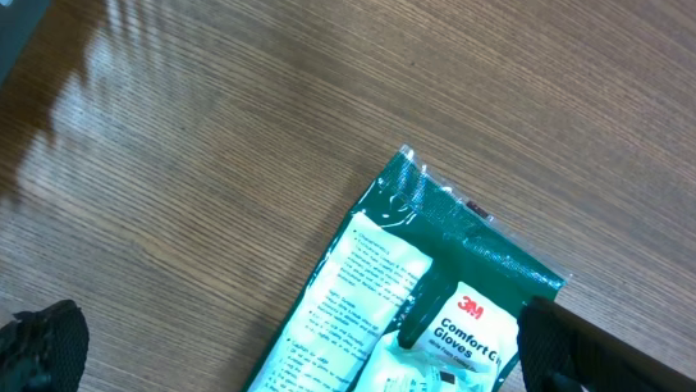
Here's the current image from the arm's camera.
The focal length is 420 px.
How far ahead of the fingertips is the green pack, measured along the gripper's pointing direction?
Options: 11.6 centimetres | 5.9 centimetres
11.6 centimetres

lateral offset of the green pack from the gripper fingers?
Options: right by 6.8 centimetres | left by 6.8 centimetres
right by 6.8 centimetres

